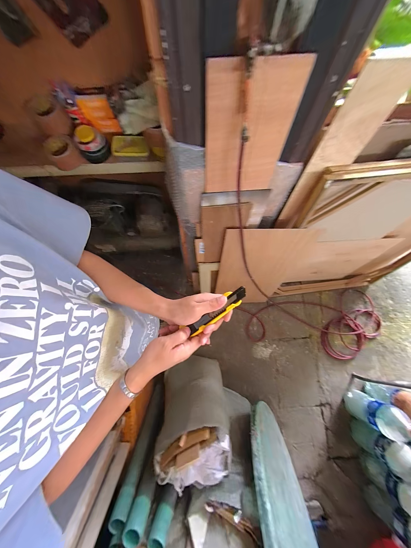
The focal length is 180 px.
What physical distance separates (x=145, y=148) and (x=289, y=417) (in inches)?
71.96

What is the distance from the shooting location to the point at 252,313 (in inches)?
55.22

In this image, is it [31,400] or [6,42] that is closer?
[31,400]

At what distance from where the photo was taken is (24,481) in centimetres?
18.5

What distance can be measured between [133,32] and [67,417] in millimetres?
864

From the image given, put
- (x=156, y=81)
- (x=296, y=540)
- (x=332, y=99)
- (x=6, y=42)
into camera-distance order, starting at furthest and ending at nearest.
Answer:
(x=296, y=540)
(x=6, y=42)
(x=332, y=99)
(x=156, y=81)

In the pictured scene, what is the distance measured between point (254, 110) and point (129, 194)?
0.84 metres

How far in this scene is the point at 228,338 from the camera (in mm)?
1380

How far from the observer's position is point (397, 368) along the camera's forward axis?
1.36 metres

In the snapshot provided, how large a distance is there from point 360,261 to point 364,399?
925 mm

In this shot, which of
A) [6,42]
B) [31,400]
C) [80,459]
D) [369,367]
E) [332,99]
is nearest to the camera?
[31,400]

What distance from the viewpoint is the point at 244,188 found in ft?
1.97

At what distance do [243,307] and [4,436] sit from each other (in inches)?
52.39

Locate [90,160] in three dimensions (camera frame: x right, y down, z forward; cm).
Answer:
(-44.6, -44.1, 69.1)

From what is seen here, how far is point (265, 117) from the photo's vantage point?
16.92 inches

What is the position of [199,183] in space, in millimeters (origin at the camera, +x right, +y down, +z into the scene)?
(-19, -288, 568)

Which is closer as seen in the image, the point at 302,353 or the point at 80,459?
the point at 80,459

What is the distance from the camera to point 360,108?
43.8 cm

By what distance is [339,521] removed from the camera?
3.690ft

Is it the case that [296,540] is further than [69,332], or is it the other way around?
[296,540]

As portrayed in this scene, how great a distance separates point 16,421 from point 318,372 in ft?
5.45

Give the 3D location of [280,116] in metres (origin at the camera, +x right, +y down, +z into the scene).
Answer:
(0.182, -0.383, 0.431)

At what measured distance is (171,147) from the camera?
48.0 centimetres
